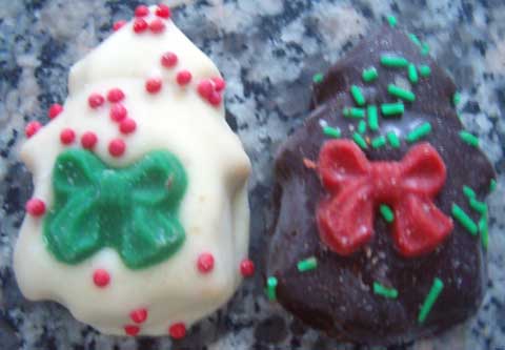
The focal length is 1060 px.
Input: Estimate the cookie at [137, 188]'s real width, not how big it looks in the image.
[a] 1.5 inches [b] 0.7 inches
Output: a
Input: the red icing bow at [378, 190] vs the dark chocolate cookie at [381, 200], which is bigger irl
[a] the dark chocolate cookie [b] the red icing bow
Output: a
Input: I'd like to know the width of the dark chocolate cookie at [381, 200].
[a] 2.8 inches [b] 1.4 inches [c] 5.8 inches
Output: b
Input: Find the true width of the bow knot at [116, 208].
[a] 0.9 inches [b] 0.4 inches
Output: a
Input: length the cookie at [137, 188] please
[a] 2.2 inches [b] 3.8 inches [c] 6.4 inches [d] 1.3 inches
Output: a
